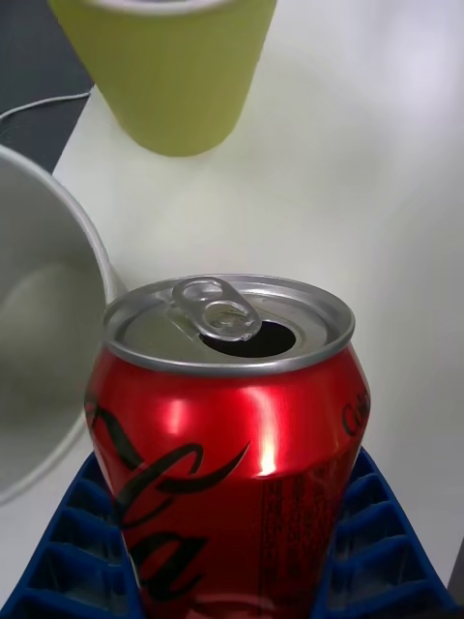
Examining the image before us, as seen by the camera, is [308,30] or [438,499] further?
[308,30]

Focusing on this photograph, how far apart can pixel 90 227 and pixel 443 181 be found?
45.2 centimetres

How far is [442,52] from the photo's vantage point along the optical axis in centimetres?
48.7

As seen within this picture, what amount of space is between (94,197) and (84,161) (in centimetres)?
4.6

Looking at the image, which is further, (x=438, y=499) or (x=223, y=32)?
(x=438, y=499)

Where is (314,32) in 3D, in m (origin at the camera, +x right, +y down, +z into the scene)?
(0.107, -0.354, 0.477)

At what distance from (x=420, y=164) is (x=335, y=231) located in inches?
5.58

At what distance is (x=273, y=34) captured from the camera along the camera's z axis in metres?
0.473

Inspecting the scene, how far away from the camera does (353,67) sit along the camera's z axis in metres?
0.476

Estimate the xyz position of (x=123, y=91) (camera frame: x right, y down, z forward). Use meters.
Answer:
(-0.088, -0.181, 0.310)

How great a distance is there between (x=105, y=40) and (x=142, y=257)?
22.4cm

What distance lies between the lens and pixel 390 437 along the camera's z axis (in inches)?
17.25

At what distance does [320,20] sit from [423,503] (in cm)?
60.4

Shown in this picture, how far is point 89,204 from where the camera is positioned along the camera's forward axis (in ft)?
1.439

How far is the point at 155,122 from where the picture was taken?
1.160 ft

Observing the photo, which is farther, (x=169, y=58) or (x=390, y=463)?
(x=390, y=463)

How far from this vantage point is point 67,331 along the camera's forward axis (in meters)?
0.422

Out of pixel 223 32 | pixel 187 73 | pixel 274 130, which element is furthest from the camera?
pixel 274 130

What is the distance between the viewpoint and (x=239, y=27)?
24.7 cm

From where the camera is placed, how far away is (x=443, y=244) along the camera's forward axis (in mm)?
464

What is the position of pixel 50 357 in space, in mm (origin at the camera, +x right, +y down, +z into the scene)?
(-199, 51, 418)

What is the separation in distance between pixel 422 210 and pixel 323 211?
0.126m

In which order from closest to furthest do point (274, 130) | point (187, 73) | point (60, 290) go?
point (187, 73) < point (60, 290) < point (274, 130)
